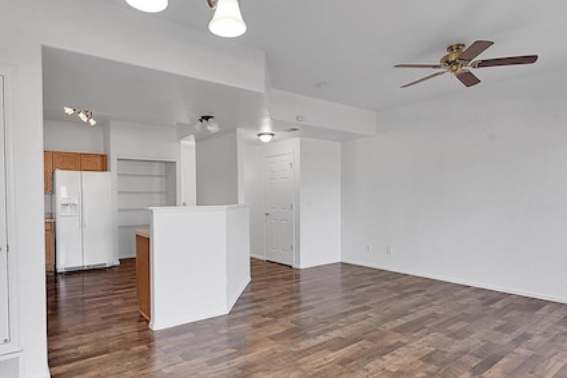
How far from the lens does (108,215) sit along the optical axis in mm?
6093

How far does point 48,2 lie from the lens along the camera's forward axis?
2314mm

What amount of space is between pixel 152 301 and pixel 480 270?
4573 mm

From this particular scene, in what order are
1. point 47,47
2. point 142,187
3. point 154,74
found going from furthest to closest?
1. point 142,187
2. point 154,74
3. point 47,47

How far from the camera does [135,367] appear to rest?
2455 millimetres

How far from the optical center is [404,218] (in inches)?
237

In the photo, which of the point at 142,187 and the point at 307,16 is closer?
the point at 307,16

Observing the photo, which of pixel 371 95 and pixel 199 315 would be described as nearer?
pixel 199 315

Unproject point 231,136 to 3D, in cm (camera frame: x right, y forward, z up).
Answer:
(-90, 558, 86)

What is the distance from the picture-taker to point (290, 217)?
652 centimetres

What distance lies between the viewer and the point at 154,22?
9.21 feet

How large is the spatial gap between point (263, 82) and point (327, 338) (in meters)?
2.62

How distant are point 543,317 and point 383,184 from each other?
9.68ft

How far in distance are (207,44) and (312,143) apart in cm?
370

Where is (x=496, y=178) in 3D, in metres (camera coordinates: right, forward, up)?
(2.92, 5.08, 0.13)

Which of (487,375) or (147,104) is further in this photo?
(147,104)

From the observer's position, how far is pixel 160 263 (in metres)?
3.30

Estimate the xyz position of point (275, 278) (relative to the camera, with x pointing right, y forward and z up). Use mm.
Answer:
(-169, 5526, -1483)

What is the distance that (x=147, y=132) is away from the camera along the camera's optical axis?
6712mm

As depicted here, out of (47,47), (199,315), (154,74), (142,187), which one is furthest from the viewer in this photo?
(142,187)

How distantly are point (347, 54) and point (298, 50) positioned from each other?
58cm

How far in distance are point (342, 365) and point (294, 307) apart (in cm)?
139

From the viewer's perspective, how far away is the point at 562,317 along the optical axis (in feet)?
13.2
